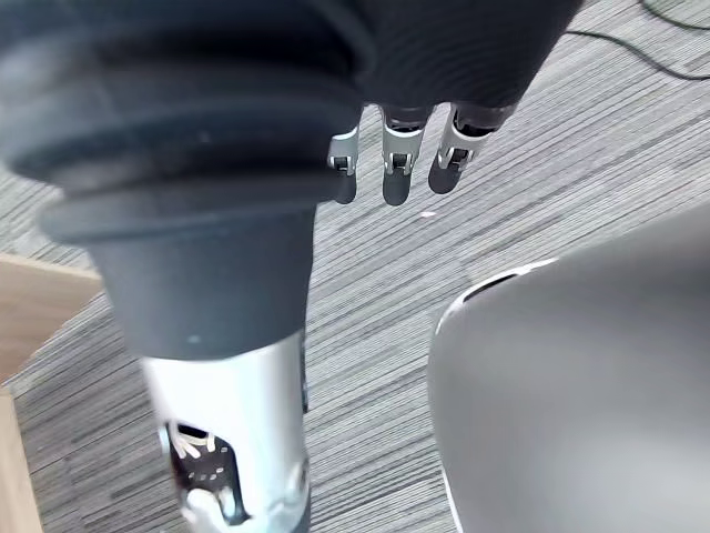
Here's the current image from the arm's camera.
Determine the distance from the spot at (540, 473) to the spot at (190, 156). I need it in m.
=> 0.173 m.
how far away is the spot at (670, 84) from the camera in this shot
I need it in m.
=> 0.562 m.
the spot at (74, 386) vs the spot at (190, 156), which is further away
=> The spot at (74, 386).
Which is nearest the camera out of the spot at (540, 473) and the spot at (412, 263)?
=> The spot at (540, 473).
